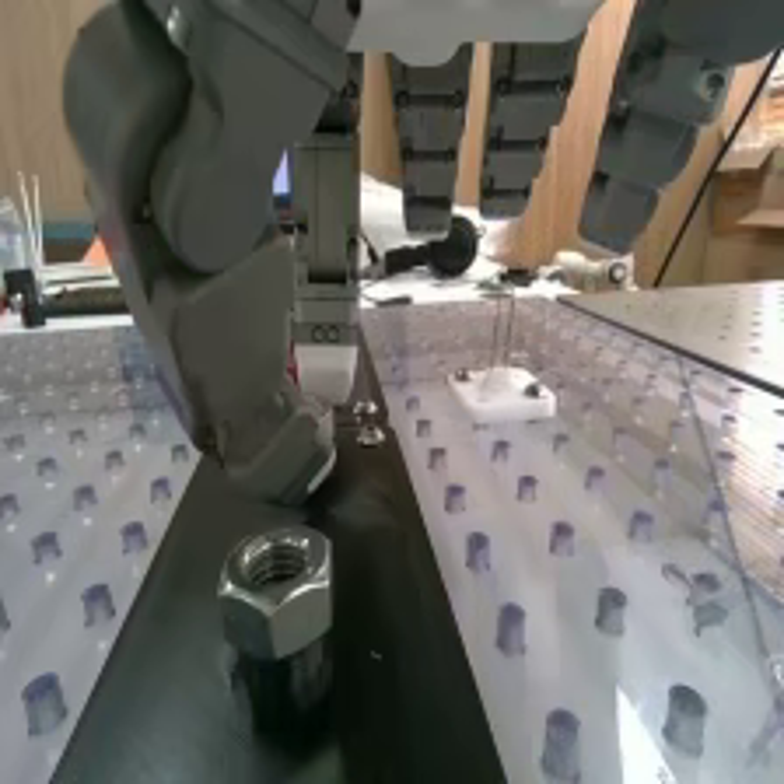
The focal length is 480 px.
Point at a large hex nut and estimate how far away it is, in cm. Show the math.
Location: (274, 586)
Opposite edges: (218, 593), (330, 593)
Apparent size = 330 - 218 = 112 px
Actual size: about 1.8 cm
Distance = focal length * actual size / apparent size = 480 * 1.8 / 112 = 7.7 cm
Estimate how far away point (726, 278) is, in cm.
269.7
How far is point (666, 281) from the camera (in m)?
2.84
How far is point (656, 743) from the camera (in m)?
0.08
